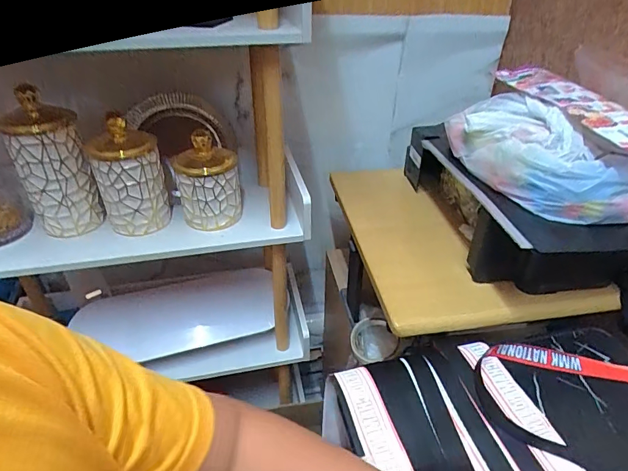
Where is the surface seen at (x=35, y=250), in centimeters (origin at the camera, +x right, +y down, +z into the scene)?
(-49.3, 2.7, 76.6)

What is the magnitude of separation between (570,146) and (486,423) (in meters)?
0.360

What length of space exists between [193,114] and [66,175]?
1.059 ft

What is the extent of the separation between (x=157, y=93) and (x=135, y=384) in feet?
2.677

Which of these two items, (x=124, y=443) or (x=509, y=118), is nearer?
(x=124, y=443)

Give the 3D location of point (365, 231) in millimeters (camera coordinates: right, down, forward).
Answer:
(93, -7, 762)

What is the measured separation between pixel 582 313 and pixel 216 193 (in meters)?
0.593

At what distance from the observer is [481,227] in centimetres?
57.7

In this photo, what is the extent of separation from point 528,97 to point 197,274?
0.797 meters

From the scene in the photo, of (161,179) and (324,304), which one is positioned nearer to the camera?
(161,179)

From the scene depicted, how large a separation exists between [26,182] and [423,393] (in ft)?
2.266

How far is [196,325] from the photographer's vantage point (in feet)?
3.441

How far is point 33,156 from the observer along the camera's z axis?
676mm

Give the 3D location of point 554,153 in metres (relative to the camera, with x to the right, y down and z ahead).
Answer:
(0.310, -0.106, 0.537)

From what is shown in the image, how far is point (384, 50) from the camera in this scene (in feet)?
3.248

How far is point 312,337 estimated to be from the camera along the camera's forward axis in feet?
3.971

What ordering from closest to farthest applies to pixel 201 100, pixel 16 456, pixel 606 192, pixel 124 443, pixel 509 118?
pixel 16 456
pixel 124 443
pixel 606 192
pixel 509 118
pixel 201 100

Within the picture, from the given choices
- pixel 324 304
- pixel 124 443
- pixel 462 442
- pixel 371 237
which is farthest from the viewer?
pixel 324 304

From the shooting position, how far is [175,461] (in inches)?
11.29

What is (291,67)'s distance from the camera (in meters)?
1.029

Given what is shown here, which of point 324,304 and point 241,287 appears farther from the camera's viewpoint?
point 324,304

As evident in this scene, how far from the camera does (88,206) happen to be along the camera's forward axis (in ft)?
2.477

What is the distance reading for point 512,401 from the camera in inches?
19.33
